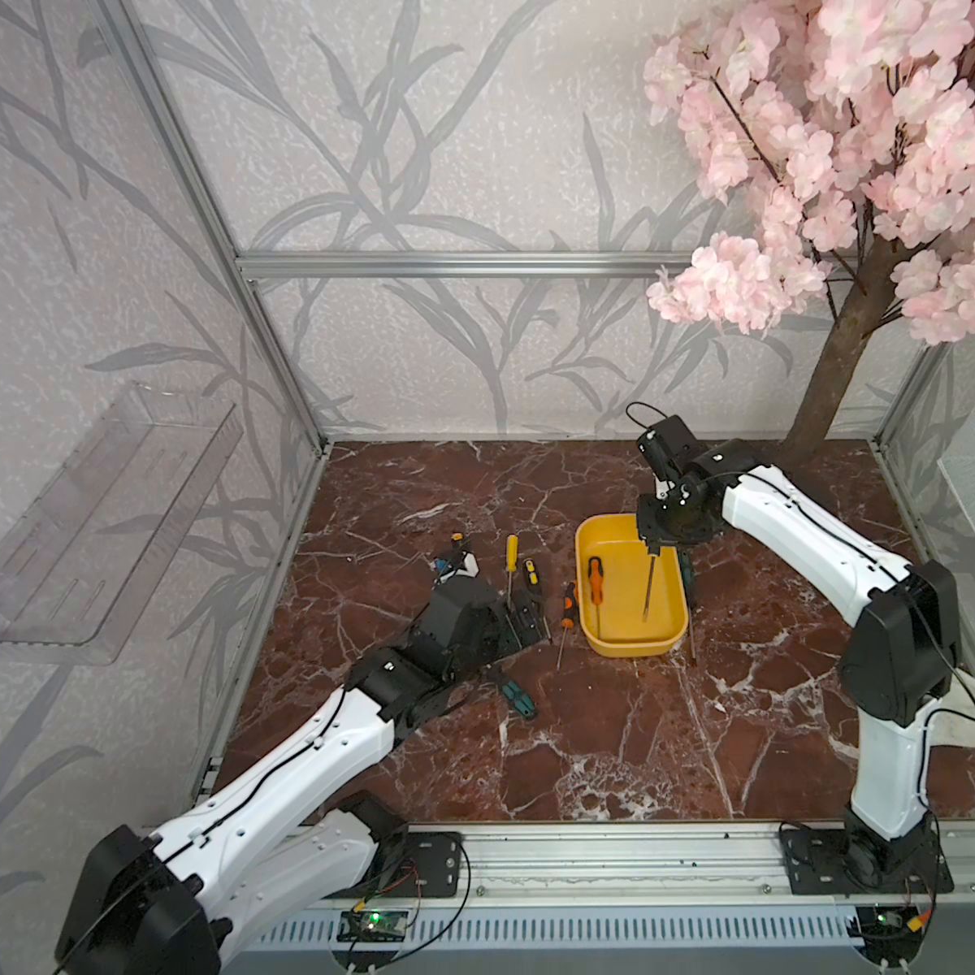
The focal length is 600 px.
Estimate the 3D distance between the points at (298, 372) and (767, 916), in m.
1.130
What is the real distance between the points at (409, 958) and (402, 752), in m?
0.234
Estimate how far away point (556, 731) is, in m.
0.858
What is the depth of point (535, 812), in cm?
79.1
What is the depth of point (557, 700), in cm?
89.0
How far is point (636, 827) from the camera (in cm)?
79.0
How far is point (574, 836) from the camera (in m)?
0.781
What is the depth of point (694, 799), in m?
0.800
